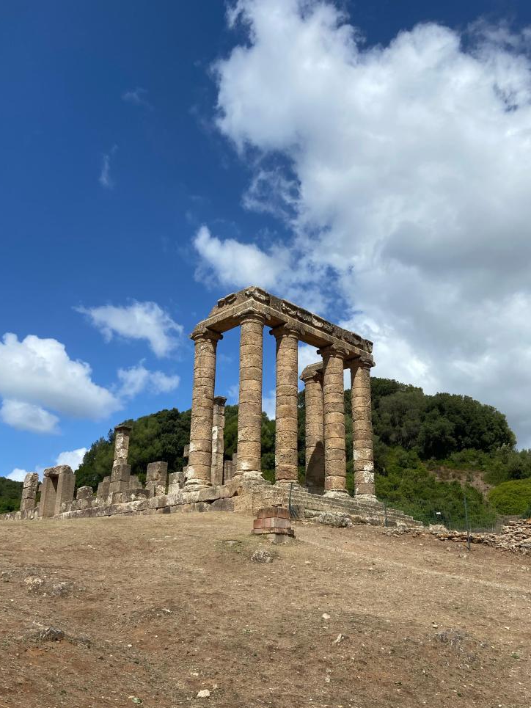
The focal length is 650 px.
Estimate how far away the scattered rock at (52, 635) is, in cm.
761.7
